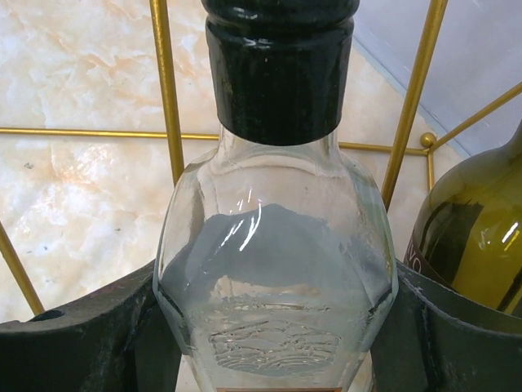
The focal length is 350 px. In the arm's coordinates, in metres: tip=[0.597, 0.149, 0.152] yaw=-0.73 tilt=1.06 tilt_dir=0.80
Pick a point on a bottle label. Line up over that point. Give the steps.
Bottle label: at (412, 255)
Spot straight below the gripper: (279, 247)
Gap right in the picture: about 0.056 m
Gap up in the picture: about -0.004 m
Picture right, in the arm's axes = (cos(yaw), sin(yaw)) = (cos(-0.73), sin(-0.73)) = (0.745, -0.667)
Picture up, in the arm's axes = (-sin(yaw), cos(yaw)) = (0.667, 0.745)
Move = gap right * picture right + gap up * picture up = 0.056 * (0.745, -0.667) + (-0.004) * (0.667, 0.745) = (0.039, -0.040) m
Target = tip + move = (0.597, 0.149) + (0.039, -0.040) = (0.636, 0.109) m
Distance to move = sqrt(0.039^2 + (-0.040)^2) = 0.056 m
Lined up already (within 0.02 m)? 0.056 >= 0.02, so no
